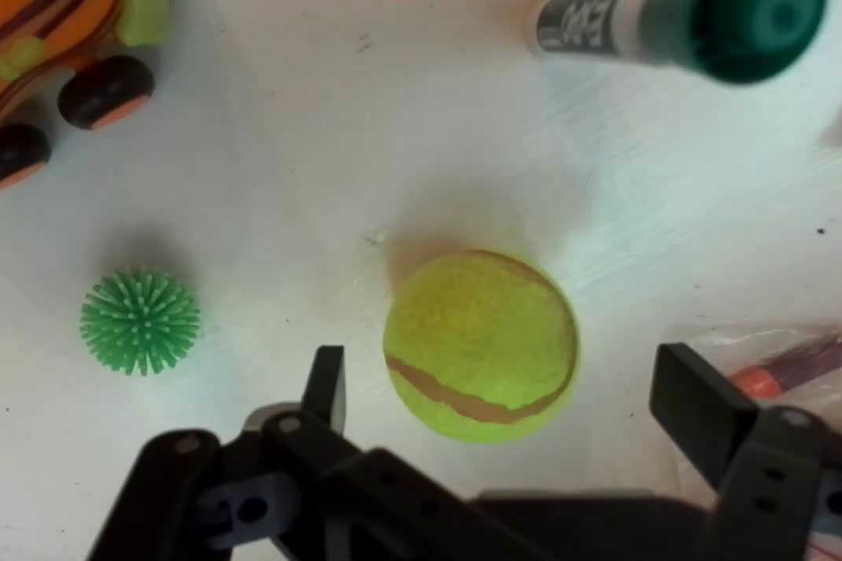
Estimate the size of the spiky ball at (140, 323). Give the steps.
Actual span ≈ 3.7 cm
Endpoints: (140, 268), (140, 375)
Span in the image = 375 − 268 = 107 px
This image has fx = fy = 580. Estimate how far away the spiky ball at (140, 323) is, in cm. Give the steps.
Depth = focal length × actual span ÷ span in the image = 580 × 3.7 ÷ 107 = 20.1 cm
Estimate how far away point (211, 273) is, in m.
0.212
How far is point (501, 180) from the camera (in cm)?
19.6
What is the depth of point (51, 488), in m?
0.257
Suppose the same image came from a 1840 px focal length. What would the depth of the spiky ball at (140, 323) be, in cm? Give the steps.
Depth = focal length × actual span ÷ span in the image = 1840 × 3.7 ÷ 107 = 63.6 cm
